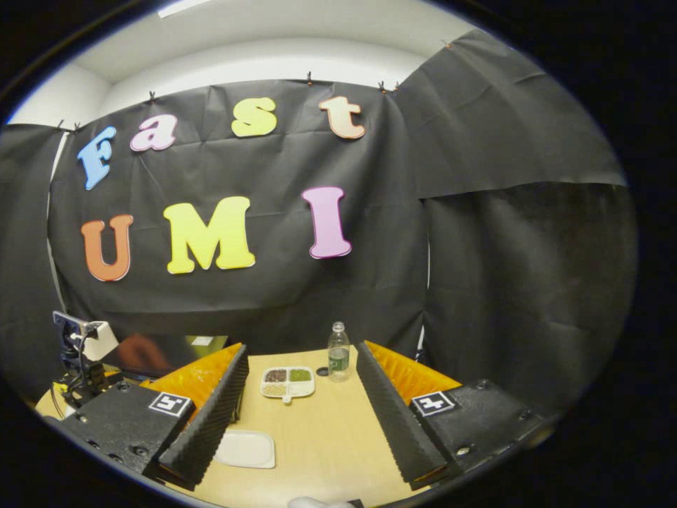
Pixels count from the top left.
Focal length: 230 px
Is the divided dish at 288,382 in front of the surface at 281,155, as seen from the camera?
A) Yes
B) No
Answer:
A
nearer the camera? the surface at 395,264 or the surface at 234,214
A) the surface at 234,214
B) the surface at 395,264
Answer:
A
Figure out the depth difference between the surface at 349,327 and the closer surface at 264,288
A) 25.7 centimetres
B) 12.8 centimetres
Answer:
B
Which has the larger distance to the camera, the surface at 131,301 or the surface at 458,370?
A) the surface at 131,301
B) the surface at 458,370
Answer:
B
Between the divided dish at 288,382 and the surface at 281,155, how far is it?
A) 49.2 centimetres
B) 95.2 centimetres
Answer:
B
